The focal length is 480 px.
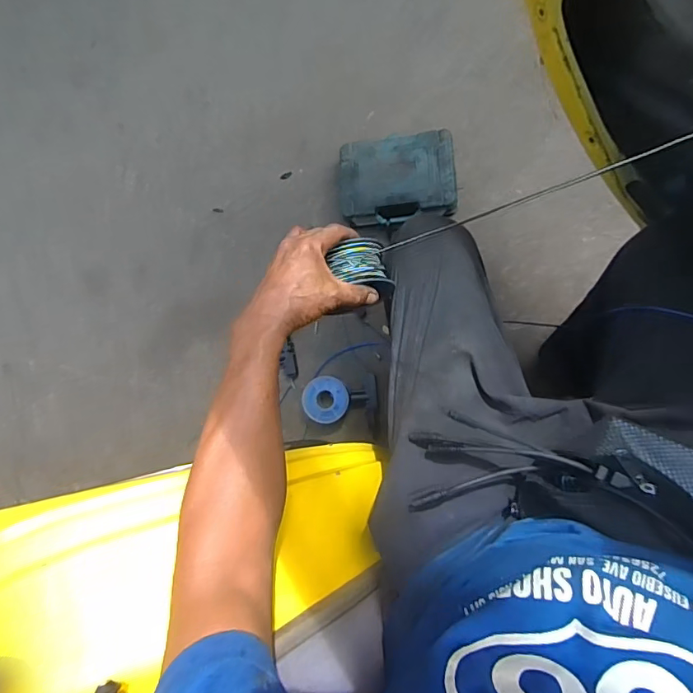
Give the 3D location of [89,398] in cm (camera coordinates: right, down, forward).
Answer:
(-61.4, 12.4, 115.0)

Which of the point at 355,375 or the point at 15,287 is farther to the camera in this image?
the point at 15,287

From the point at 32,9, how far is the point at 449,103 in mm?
1122

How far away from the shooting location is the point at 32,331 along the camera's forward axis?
1202 millimetres

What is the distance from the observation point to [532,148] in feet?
3.416

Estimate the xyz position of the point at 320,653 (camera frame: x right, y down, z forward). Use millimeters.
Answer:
(-23, 272, 422)

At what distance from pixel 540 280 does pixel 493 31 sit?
565 millimetres

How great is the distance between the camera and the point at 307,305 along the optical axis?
0.481 metres

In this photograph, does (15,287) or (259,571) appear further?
(15,287)

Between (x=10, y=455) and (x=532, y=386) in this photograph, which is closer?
(x=532, y=386)

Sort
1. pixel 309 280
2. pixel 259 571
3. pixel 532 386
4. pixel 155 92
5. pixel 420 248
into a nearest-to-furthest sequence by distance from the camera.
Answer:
1. pixel 259 571
2. pixel 309 280
3. pixel 420 248
4. pixel 532 386
5. pixel 155 92

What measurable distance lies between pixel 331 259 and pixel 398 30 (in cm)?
86.7

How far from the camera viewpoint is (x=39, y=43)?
127.6 centimetres

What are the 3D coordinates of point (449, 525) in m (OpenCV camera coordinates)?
(0.098, 0.171, 0.458)

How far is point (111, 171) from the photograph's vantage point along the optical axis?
1.199 metres

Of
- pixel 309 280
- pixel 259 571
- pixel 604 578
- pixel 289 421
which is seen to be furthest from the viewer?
pixel 289 421

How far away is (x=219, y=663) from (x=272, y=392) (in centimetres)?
21.9

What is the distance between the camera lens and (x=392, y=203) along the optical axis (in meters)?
1.005

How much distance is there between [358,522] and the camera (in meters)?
0.530

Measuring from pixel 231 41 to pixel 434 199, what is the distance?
642mm

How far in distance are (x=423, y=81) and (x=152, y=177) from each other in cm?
67.7

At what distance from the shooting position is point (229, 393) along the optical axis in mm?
434

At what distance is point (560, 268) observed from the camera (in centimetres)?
99.1
